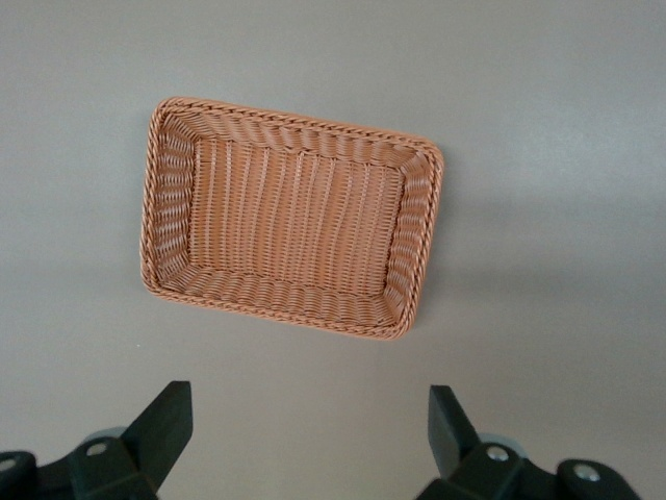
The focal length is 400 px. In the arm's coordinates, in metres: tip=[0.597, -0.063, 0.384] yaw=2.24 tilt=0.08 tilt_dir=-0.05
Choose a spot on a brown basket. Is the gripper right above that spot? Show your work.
Brown basket: at (287, 218)
Where the gripper would land: (344, 258)
Offset right in the picture ~ -0.075 m
Offset up in the picture ~ 0.054 m
Picture right, in the arm's axes = (cos(yaw), sin(yaw)) = (cos(2.24), sin(2.24)) = (-0.620, 0.784)
Picture up, in the arm's axes = (-sin(yaw), cos(yaw)) = (-0.784, -0.620)
Move = offset right * picture right + offset up * picture up = -0.075 * (-0.620, 0.784) + 0.054 * (-0.784, -0.620) = (0.004, -0.092) m
Target = tip + move = (0.597, -0.063) + (0.004, -0.092) = (0.601, -0.155) m
Length of the move = sqrt(0.004**2 + (-0.092)**2) = 0.092 m
Lined up (within 0.02 m)? 0.092 >= 0.02, so no
